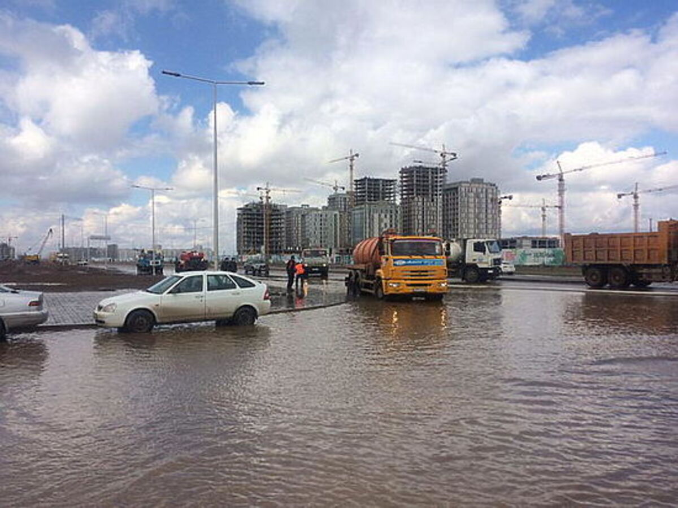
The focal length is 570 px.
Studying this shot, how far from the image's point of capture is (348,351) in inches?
416

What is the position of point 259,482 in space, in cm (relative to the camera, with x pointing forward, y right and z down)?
(454, -63, 181)

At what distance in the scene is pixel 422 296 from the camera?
21.8m

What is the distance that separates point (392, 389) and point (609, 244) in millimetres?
23435

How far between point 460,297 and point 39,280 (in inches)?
1197

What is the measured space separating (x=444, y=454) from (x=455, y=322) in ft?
32.9

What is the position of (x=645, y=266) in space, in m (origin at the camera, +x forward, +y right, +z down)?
(26.39, 14.10, 0.57)

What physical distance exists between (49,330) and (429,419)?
36.8ft

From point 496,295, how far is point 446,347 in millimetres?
14247

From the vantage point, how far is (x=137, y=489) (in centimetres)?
442

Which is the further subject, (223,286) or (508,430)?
(223,286)

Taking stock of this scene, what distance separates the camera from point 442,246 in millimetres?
21578

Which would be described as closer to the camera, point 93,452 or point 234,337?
point 93,452

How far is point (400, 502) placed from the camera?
13.7ft

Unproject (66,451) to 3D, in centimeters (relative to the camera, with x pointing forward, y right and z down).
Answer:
(526, -250, 181)

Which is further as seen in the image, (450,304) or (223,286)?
(450,304)

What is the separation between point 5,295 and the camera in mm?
12562

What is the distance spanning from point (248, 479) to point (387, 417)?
81.9 inches

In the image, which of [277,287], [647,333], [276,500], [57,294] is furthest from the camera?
[277,287]

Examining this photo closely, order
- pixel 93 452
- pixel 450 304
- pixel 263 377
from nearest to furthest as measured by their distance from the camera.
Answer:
1. pixel 93 452
2. pixel 263 377
3. pixel 450 304

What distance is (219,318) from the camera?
46.6 feet

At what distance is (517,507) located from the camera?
408 cm

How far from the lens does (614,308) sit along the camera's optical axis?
712 inches
